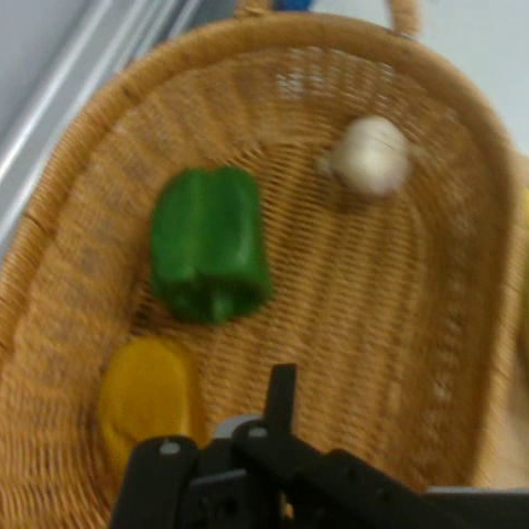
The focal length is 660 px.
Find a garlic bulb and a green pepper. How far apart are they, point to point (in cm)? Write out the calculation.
Garlic bulb: pixel (370, 157), depth ≈ 39.2 cm
Green pepper: pixel (212, 278), depth ≈ 34.3 cm
Gap across the image ≈ 11.0 cm
Depth gap = 39.2 - 34.3 = 4.9 cm
Total distance = √(gap across the image² + depth gap²) = √(11.0² + 4.9²) = 12.0 cm
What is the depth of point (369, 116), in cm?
42.3
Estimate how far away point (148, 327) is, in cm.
39.7
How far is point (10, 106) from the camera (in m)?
0.538
